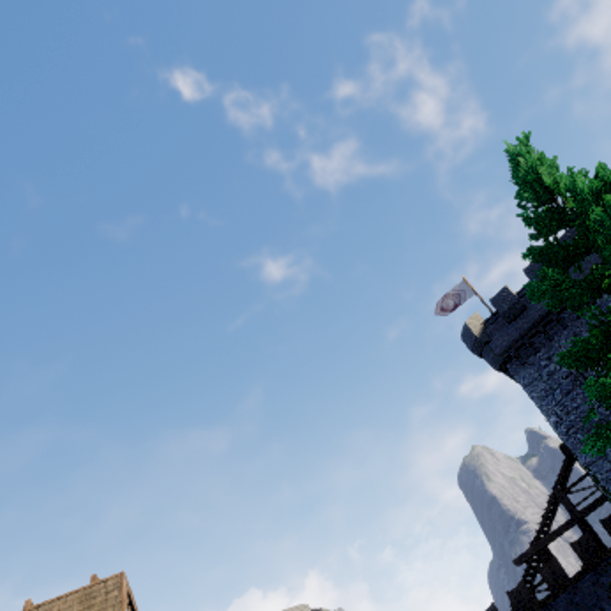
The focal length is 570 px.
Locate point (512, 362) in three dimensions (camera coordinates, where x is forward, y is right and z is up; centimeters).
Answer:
(3013, 1152, -309)

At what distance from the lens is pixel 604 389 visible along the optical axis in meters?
7.70

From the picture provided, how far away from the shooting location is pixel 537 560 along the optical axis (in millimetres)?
30263

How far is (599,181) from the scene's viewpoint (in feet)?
30.1

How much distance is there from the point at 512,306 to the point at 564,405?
5.89 metres

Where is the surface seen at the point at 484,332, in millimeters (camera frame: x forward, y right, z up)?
(31232, 10301, -1479)

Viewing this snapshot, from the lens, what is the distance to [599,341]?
9072 mm

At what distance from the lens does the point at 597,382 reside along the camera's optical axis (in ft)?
25.1

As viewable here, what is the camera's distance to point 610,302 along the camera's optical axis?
90.5 ft

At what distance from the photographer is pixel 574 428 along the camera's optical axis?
88.1 feet

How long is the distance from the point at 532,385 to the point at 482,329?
166 inches

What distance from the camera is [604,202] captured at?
28.0 ft

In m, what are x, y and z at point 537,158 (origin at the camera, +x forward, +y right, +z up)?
(10.88, 4.83, 3.07)

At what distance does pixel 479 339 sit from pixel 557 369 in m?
4.51

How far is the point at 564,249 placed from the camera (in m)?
10.0

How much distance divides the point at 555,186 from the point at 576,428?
20.6 metres
